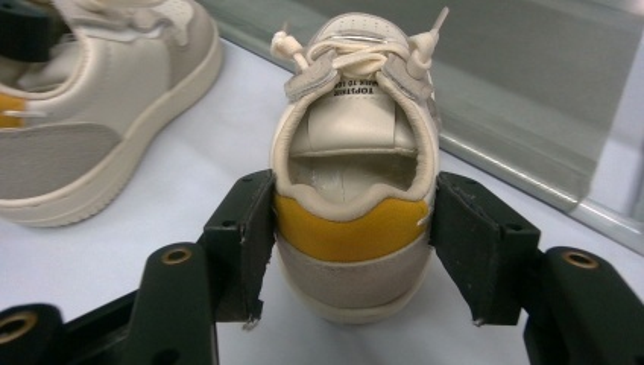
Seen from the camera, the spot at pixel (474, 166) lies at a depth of 7.0 inches.
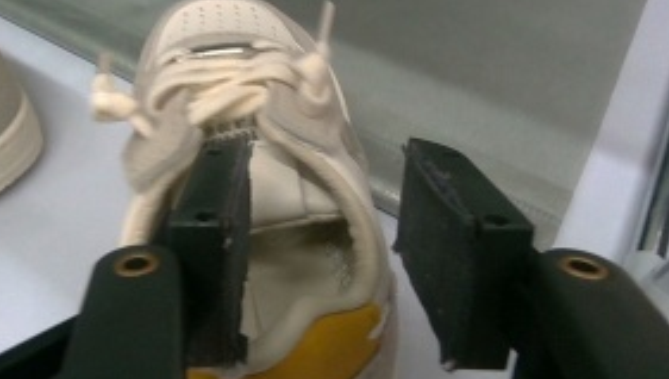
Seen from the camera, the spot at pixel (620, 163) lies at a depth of 8.2 inches.
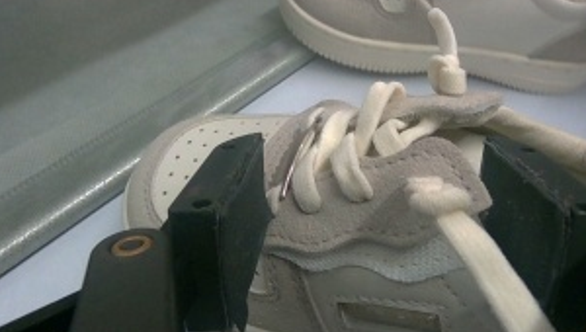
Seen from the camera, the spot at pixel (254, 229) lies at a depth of 3.6 inches.
